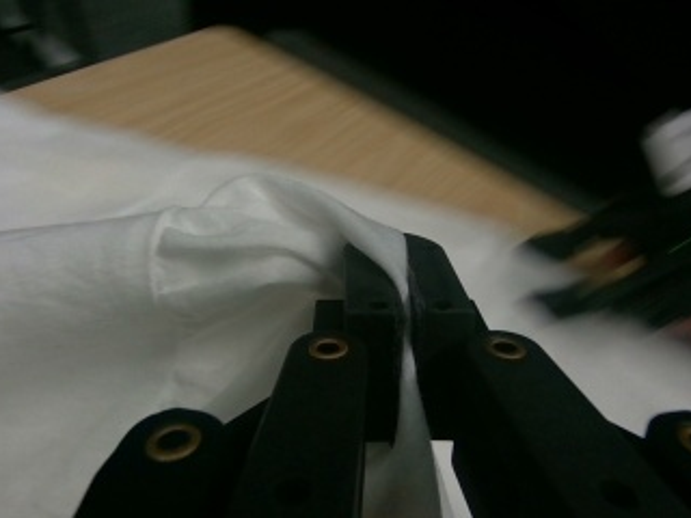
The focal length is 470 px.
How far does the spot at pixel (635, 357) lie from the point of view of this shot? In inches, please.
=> 12.0 in or so.
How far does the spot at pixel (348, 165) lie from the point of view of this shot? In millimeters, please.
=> I'd say 377 mm.
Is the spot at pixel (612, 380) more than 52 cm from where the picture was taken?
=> no
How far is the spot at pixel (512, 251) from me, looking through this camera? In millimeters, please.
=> Its depth is about 342 mm.
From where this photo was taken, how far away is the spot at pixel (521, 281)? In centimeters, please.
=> That's 32.4 cm.
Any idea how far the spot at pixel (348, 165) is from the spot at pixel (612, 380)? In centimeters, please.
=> Straight line: 24.0 cm.
